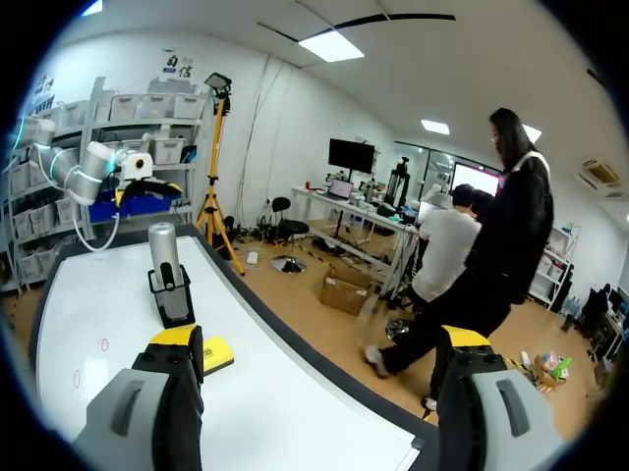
(1) Compute the depth of the point at [417, 279] in camera coordinates. (in metres)
Solution: roughly 1.23 m
(2) I need to know which of the point at [429, 83] and the point at [193, 287] is farther from the camera.
Solution: the point at [429, 83]
(3) Which is the closer of the two, the point at [355, 240] or the point at [243, 238]?
Solution: the point at [243, 238]
(4) Ranking the point at [372, 233] and the point at [257, 315] by distance from the camera, which comes out farther?
Solution: the point at [372, 233]
